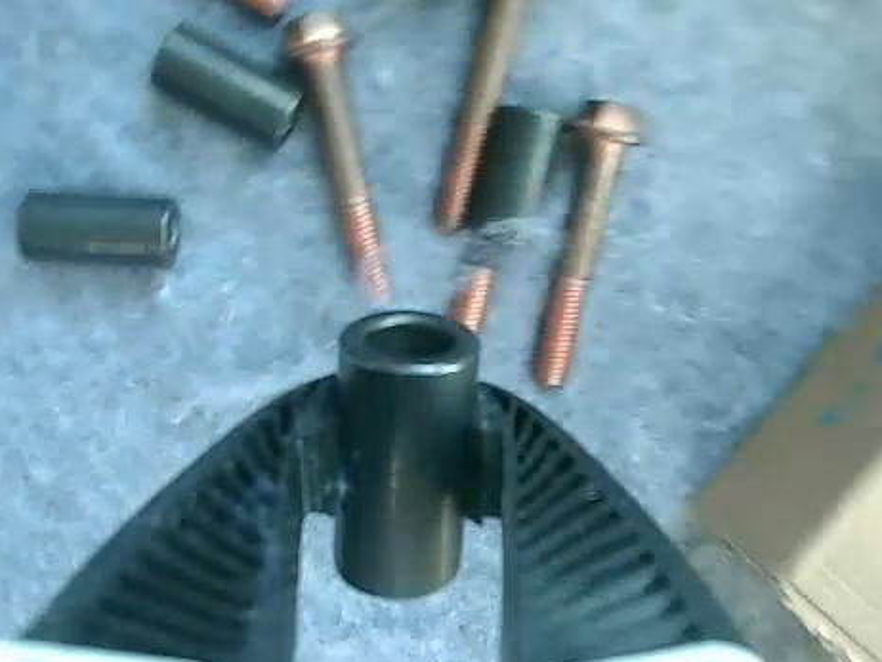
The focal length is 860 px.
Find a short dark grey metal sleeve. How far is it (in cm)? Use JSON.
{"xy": [407, 372], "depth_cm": 11.6}
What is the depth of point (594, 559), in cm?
9.2
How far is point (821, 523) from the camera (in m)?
0.19
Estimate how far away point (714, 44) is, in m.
0.23
